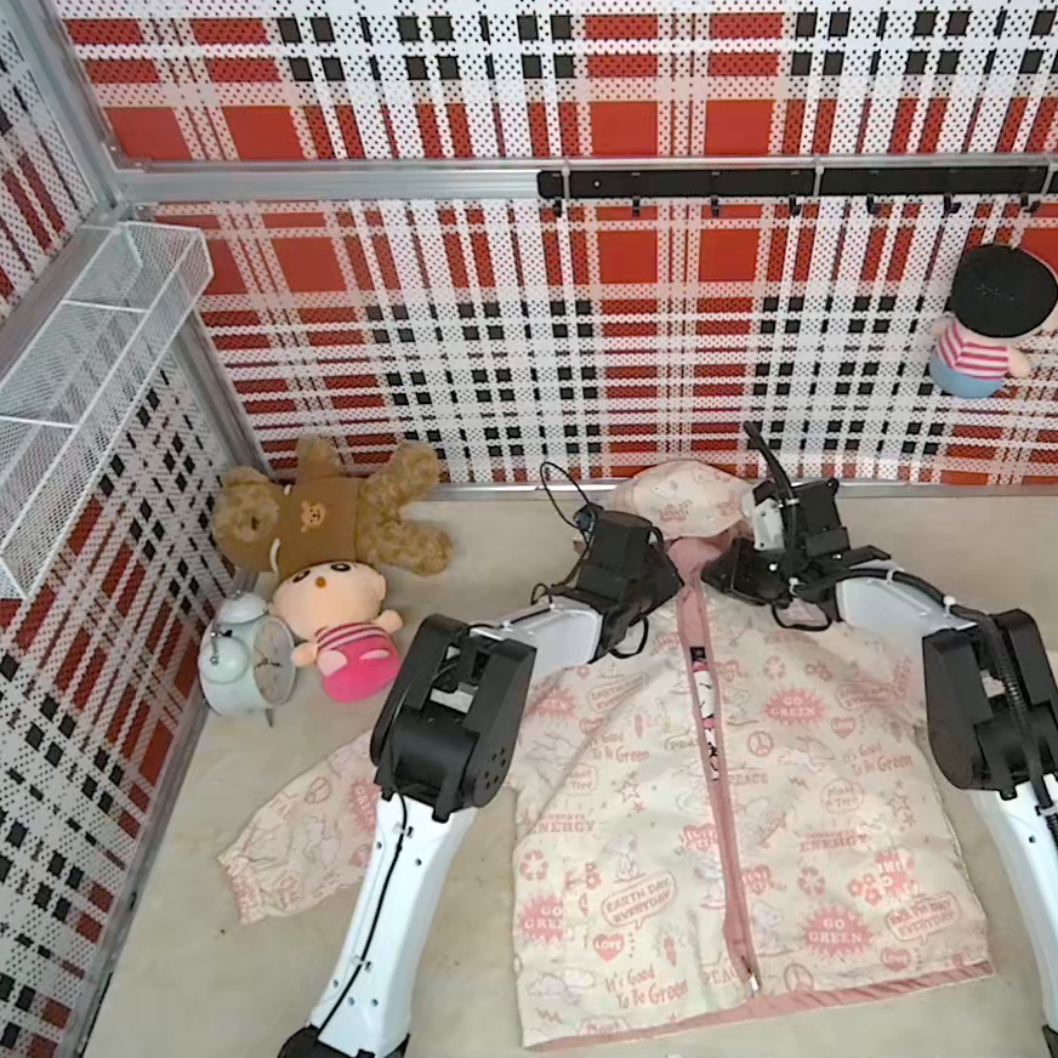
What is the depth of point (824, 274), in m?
1.035
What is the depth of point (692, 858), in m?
0.899
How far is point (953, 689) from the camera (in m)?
0.688
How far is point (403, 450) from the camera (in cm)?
107.2
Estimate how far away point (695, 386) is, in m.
1.174
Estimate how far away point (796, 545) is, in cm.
94.7
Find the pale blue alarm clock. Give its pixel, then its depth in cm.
(246, 659), 93.2 cm
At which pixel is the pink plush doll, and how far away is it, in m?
(341, 618), 1.011 m
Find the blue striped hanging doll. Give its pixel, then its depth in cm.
(1002, 294), 94.0 cm
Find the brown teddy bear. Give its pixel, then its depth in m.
(262, 522), 1.075 m
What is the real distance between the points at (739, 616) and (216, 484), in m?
0.690
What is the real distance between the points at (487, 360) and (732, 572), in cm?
41.7
